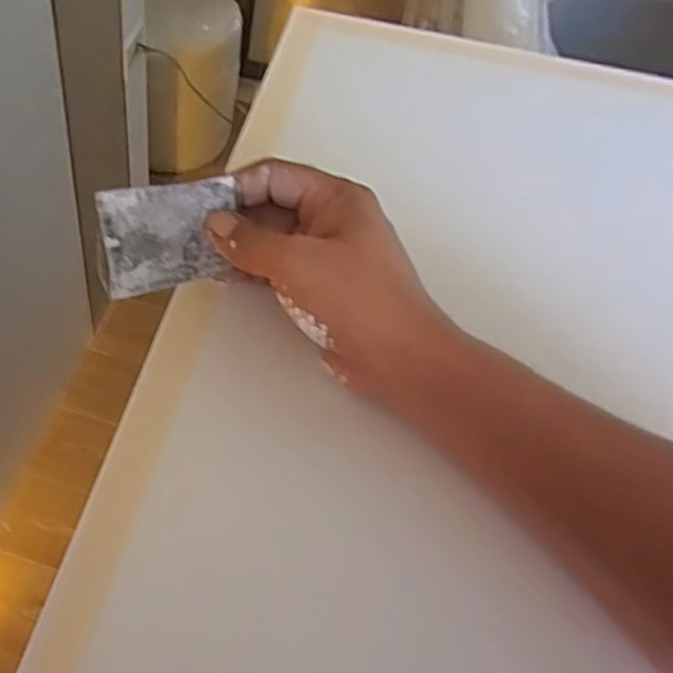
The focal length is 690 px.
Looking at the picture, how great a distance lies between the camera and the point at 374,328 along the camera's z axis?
1.054ft

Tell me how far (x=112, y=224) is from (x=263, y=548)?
7.30 inches

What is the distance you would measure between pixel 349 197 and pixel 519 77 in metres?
0.329

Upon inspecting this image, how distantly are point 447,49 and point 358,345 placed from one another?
36.9 cm

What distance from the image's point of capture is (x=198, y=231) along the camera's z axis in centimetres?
36.1

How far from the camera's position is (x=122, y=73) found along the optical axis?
61.67 inches

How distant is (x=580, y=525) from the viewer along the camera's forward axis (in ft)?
1.023

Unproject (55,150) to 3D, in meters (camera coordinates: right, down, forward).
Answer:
(-0.557, -0.365, 1.305)

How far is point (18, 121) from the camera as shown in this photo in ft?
3.846

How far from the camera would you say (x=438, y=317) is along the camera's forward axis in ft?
1.047

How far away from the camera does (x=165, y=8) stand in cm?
198.5

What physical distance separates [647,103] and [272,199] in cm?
36.7

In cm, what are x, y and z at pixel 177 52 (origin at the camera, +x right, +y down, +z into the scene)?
(-47.8, -81.7, 201.6)

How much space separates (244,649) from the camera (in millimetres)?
336

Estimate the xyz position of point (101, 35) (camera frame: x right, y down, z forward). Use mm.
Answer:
(-495, -621, 1410)

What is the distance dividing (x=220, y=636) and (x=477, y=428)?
0.162 m

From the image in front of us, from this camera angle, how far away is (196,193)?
34.7 centimetres
